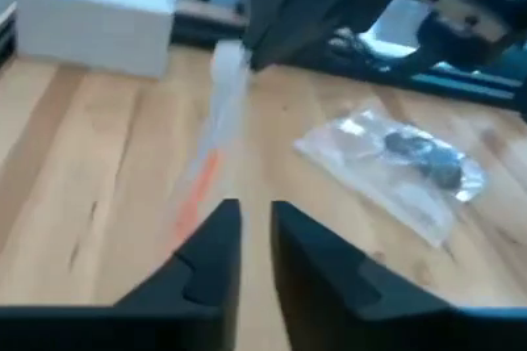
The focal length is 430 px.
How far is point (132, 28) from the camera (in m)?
0.442
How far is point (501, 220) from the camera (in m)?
0.416
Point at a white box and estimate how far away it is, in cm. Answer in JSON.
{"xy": [93, 12], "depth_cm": 43.0}
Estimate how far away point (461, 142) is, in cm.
53.0
